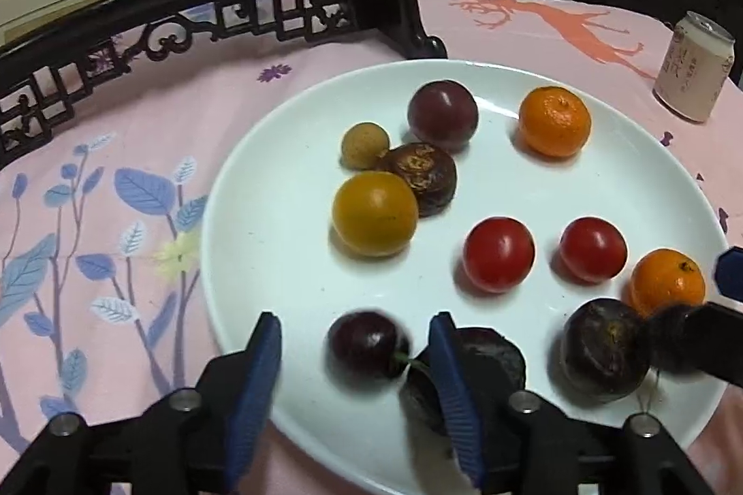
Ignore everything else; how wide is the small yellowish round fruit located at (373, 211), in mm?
The small yellowish round fruit located at (373, 211) measures 36 mm across.

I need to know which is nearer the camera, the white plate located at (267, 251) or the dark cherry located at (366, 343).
Of the white plate located at (267, 251) and the dark cherry located at (366, 343), nearest the camera position is the dark cherry.

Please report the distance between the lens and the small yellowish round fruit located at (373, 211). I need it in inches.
From where the picture was taken, the small yellowish round fruit located at (373, 211) is about 6.6 in away.

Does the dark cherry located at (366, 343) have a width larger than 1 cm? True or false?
true

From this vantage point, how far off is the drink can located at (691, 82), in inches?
Seen from the camera, the drink can located at (691, 82) lies at a depth of 10.3 in.

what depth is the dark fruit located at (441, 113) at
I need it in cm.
The range from the camera to the dark fruit located at (441, 113) is 21.5 cm.

